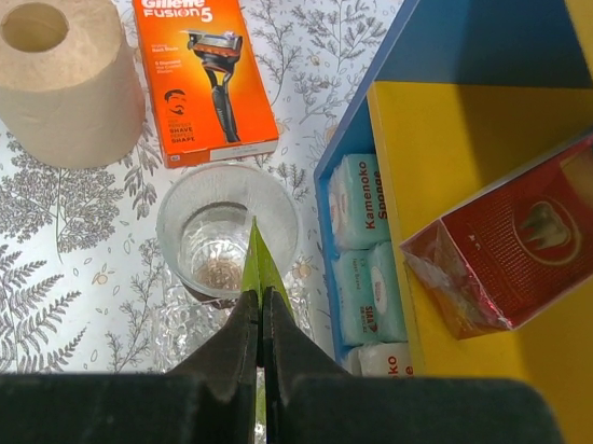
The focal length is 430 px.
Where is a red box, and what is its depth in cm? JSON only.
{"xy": [523, 241], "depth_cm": 18.5}
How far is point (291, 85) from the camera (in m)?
0.42
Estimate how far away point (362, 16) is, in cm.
45.8
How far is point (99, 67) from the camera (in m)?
0.27
